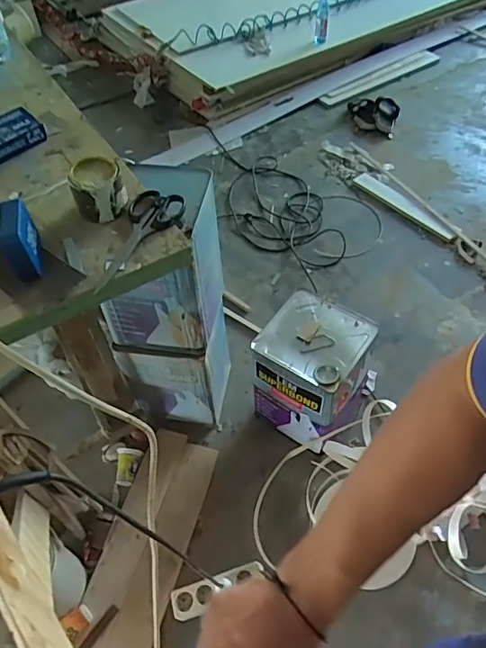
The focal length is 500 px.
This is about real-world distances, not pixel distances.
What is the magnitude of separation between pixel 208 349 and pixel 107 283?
22.68 inches

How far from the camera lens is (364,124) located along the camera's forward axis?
232.3 cm

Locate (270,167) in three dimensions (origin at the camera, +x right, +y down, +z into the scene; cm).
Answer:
(11.9, -67.4, 217.9)

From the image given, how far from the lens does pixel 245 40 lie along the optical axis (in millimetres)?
2576

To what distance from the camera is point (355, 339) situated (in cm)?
121.5

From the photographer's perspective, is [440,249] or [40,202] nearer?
[40,202]

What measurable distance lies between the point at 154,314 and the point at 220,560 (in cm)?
63.2

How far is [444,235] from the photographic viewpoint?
6.092ft

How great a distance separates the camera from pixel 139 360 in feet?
4.009

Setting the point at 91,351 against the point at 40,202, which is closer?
the point at 40,202

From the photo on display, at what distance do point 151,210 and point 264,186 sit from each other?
141.6 centimetres

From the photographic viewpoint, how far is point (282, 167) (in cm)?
216.1

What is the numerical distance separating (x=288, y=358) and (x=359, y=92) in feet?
5.930

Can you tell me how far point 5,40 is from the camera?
1031mm

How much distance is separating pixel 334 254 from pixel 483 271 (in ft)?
1.699

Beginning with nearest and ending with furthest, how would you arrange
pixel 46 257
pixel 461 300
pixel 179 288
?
pixel 46 257
pixel 179 288
pixel 461 300

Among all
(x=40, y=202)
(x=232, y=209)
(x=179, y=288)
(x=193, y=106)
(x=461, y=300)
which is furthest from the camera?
(x=193, y=106)

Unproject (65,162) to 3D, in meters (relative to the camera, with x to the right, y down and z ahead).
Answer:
(-0.288, -0.262, 0.818)

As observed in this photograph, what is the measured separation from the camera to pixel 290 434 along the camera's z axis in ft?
4.479

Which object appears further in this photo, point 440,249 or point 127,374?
point 440,249

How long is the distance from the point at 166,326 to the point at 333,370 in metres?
0.395

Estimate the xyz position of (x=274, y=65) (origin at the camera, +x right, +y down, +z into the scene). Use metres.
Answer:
(0.160, -1.292, 2.519)

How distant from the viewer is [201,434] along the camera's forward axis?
143.5cm
